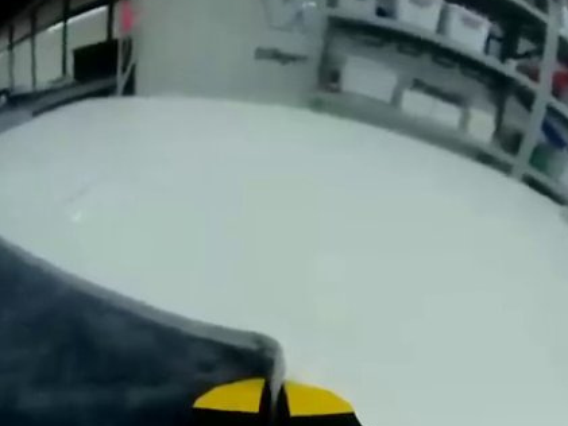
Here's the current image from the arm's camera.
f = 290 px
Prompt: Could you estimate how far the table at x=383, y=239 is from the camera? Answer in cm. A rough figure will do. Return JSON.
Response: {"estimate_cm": 22}

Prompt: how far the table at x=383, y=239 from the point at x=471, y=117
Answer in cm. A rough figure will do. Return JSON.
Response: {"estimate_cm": 208}

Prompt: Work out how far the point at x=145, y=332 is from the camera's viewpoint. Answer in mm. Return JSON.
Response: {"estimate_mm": 120}

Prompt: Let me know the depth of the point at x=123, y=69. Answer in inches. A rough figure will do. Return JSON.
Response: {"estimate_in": 81}

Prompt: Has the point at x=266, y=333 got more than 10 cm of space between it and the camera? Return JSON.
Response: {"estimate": true}

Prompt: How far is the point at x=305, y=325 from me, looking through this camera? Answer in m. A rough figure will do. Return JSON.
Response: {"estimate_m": 0.14}

